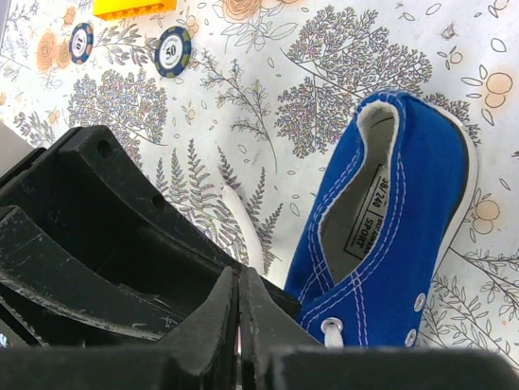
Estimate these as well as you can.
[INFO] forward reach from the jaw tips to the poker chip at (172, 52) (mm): 230
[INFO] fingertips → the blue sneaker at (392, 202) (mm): 66
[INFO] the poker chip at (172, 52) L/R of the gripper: left
